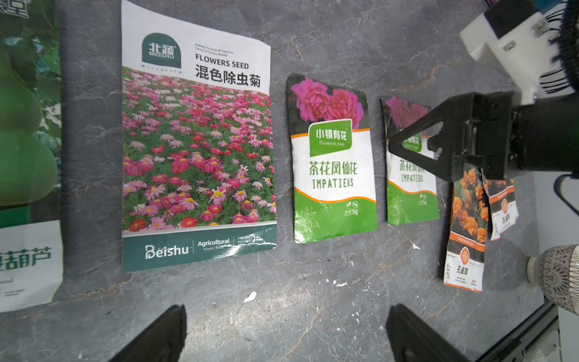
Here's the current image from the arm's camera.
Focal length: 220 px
What's the as-the-crow-flies distance from point (x=135, y=229) to the flower-field packet seen at (x=197, y=141)? Report lengths in centimetres. Number only. Answer: 7.1
please estimate depth for point (x=55, y=66)
Report lengths in centimetres. Number only. Answer: 13.2
What's the z-distance of the flower-field packet seen at (x=197, y=141) from the camera? Report lengths in centimetres. Number only. Answer: 16.8
Depth reading at point (x=502, y=360)? Report lengths in centimetres. Number only. Answer: 35.0
What is the distance between point (x=502, y=360) and point (x=45, y=168), measured point to point? Report lengths in centimetres. Number only. Answer: 60.1
Please report the distance between the lens and point (x=110, y=100). Report lengths in centimetres. Number only. Answer: 14.6
closer one? point (x=432, y=176) / point (x=135, y=229) Answer: point (x=135, y=229)
Give me the range from the camera to point (x=70, y=9). Report lengths in centimetres. Number only. Answer: 14.0
